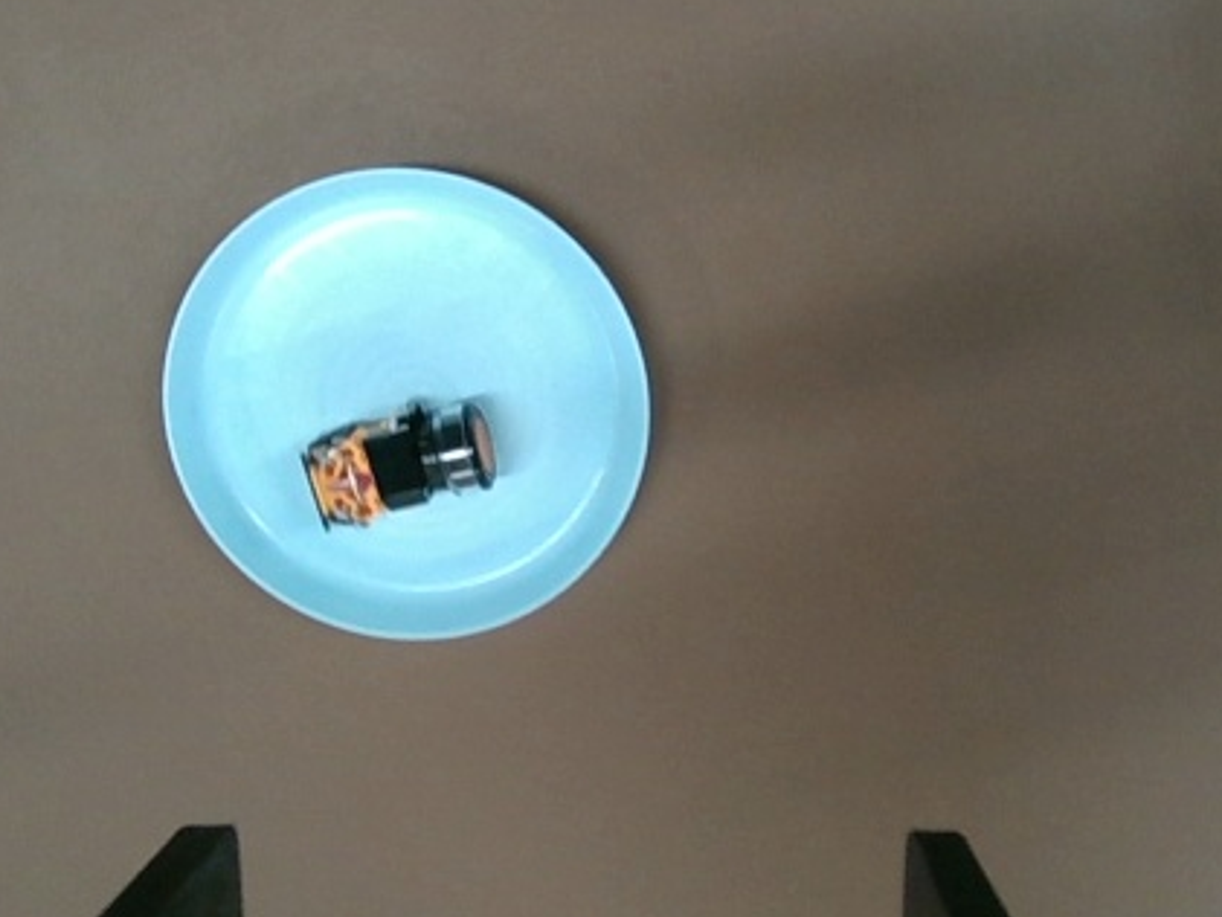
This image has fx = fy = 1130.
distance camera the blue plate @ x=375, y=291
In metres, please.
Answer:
0.429m.
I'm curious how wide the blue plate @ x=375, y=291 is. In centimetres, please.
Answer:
18.5cm.
